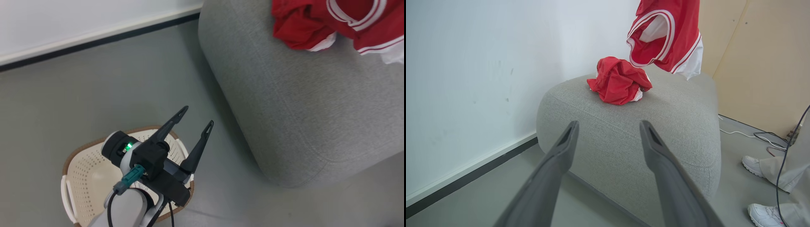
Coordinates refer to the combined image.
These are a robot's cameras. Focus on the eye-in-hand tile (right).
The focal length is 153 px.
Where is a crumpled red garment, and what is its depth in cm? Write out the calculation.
Pixel: (619, 80)
Edge pixels: (607, 102), (631, 64)
Size in the image = sqrt((631 - 607)**2 + (102 - 64)**2) = 45 px
True size ~ 12.4 cm
Depth = focal length * true size / size in the image = 153 * 12.4 / 45 = 42.2 cm
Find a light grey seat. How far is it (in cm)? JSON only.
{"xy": [627, 135], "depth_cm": 37.8}
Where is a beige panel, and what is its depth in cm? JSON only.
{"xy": [762, 62], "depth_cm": 111.4}
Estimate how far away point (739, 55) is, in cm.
117.1
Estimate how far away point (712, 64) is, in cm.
129.8
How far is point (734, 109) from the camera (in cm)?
134.8
